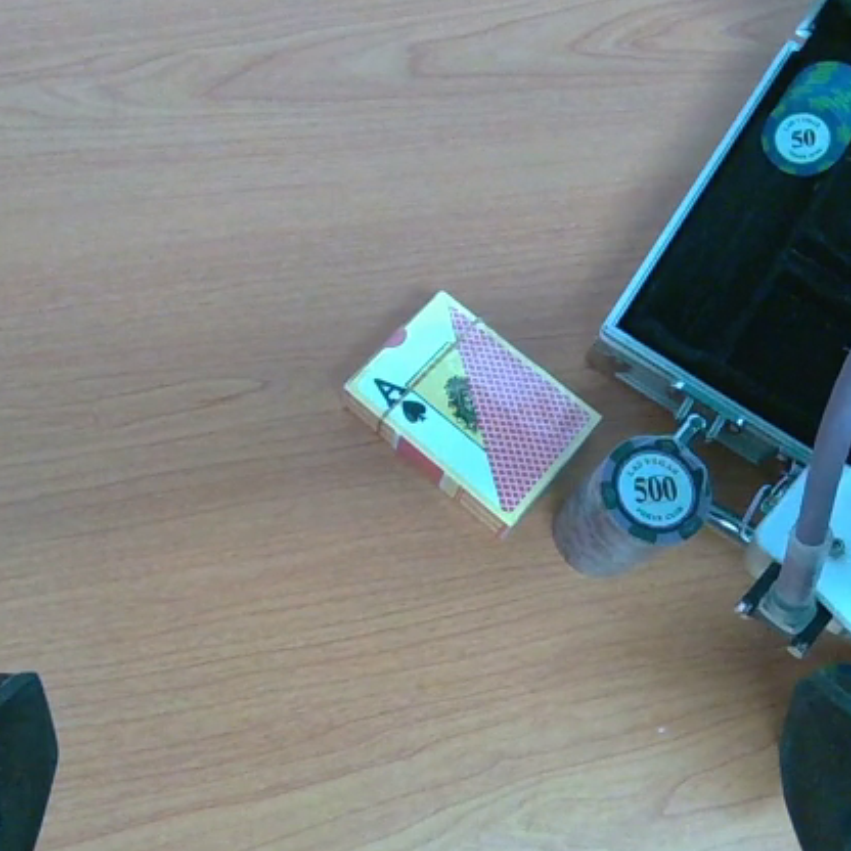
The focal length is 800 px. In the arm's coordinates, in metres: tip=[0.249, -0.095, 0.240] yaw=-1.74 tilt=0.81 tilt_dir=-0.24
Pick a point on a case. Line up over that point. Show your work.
Case: pixel (737, 305)
Spot straight below the gripper: (369, 740)
Offset right in the picture ≈ 0.164 m
Offset up in the picture ≈ 0.187 m
Picture right, in the arm's axes = (cos(yaw), sin(yaw)) = (cos(-1.74), sin(-1.74)) = (-0.168, -0.986)
Picture up, in the arm's axes = (-sin(yaw), cos(yaw)) = (0.986, -0.168)
Move = offset right * picture right + offset up * picture up = 0.164 * (-0.168, -0.986) + 0.187 * (0.986, -0.168) = (0.157, -0.193) m
New position = tip + move = (0.249, -0.095) + (0.157, -0.193) = (0.406, -0.288) m
Distance to move = sqrt(0.157^2 + (-0.193)^2) = 0.249 m
Already lined up (within 0.02 m)? 0.249 >= 0.02, so no
